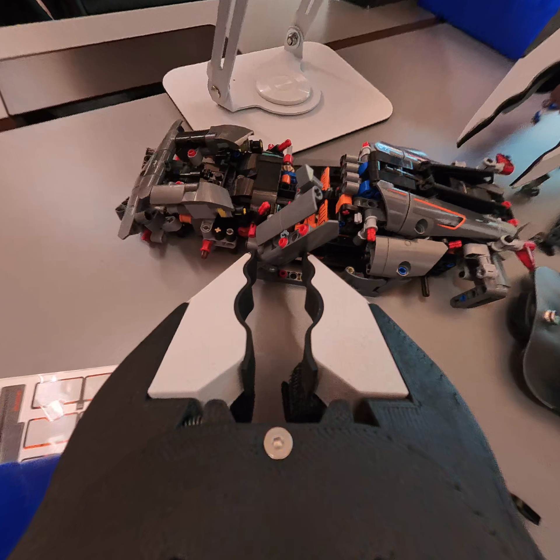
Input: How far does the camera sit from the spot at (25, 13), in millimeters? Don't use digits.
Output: one thousand seventy-six millimetres
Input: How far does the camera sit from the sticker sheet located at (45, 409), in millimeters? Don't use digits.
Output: one hundred thirty-two millimetres
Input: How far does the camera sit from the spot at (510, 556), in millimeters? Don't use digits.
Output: thirty-seven millimetres
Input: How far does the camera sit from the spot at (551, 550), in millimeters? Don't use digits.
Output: one hundred thirty-one millimetres
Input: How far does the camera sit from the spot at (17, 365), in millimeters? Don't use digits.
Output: one hundred thirty-nine millimetres
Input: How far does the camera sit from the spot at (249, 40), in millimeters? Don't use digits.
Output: three hundred nine millimetres
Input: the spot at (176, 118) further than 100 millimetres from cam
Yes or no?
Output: yes
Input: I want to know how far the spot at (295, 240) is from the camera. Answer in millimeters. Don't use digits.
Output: one hundred thirty-two millimetres
